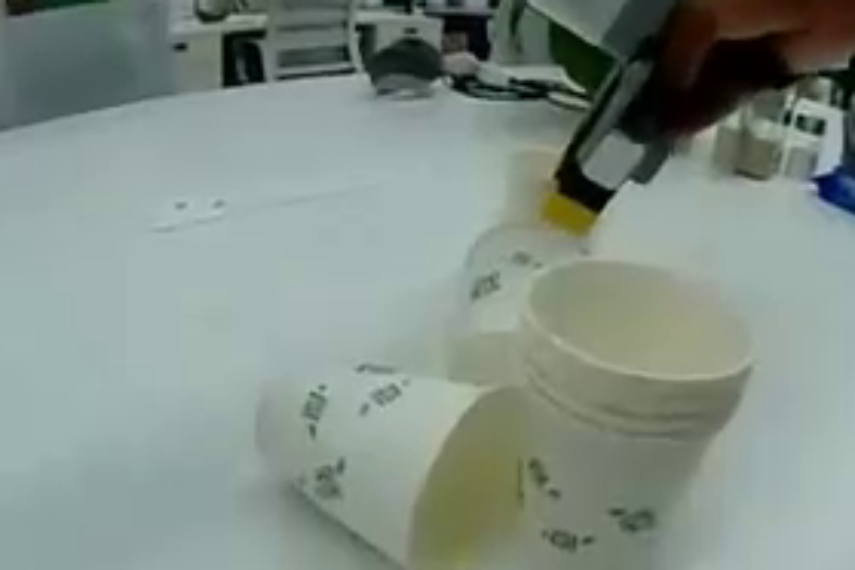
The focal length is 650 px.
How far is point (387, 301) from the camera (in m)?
0.395
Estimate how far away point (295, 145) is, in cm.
69.2
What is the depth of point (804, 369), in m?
0.373
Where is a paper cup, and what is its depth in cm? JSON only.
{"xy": [402, 455], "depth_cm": 19.8}
